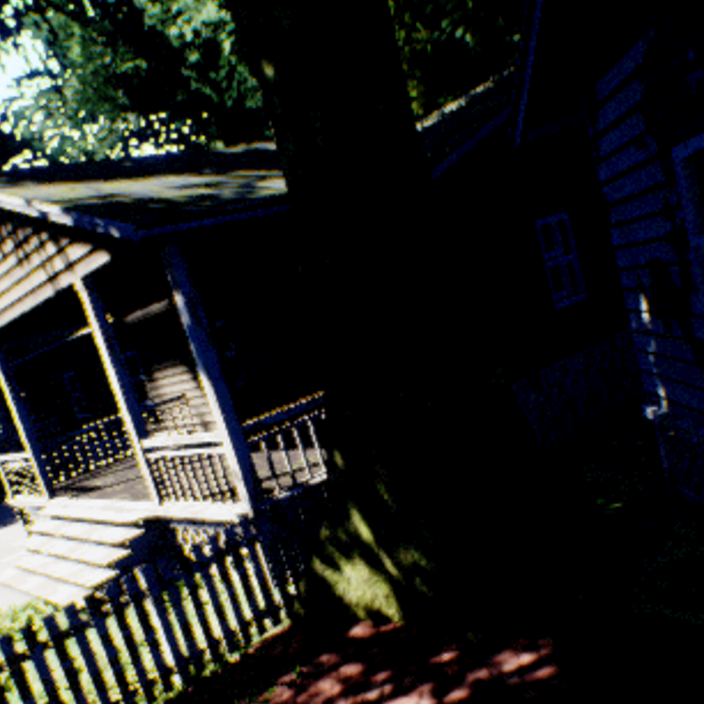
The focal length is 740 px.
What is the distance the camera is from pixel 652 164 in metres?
6.81

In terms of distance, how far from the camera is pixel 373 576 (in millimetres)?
7016

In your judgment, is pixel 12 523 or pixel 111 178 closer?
pixel 111 178

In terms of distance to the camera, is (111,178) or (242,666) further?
(111,178)

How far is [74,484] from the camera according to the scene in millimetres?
16263

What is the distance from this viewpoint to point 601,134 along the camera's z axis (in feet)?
26.1

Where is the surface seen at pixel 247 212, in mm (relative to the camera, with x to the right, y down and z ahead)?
(-1218, -1534, 8683)

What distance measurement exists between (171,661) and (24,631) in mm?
1481

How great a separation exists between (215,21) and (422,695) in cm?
4527

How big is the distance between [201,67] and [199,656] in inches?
1813

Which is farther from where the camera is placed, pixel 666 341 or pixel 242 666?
pixel 666 341

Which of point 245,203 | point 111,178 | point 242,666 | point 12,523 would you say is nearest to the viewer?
point 242,666

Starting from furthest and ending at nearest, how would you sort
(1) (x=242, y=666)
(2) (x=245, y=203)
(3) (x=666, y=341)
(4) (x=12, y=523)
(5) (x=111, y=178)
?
(4) (x=12, y=523), (5) (x=111, y=178), (2) (x=245, y=203), (3) (x=666, y=341), (1) (x=242, y=666)

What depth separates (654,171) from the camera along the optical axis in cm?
679

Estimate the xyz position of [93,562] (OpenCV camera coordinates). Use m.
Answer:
(-3.87, 3.16, 10.54)

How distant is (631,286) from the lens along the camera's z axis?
8.13m

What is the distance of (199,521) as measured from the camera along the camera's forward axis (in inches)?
395

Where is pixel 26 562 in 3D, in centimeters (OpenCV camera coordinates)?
(-581, 377, 1256)

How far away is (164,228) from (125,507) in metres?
5.23

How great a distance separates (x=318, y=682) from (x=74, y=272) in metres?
6.86

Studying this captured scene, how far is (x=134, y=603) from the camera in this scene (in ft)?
21.6

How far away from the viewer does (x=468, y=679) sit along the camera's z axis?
5.61m

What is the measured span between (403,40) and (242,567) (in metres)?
17.3
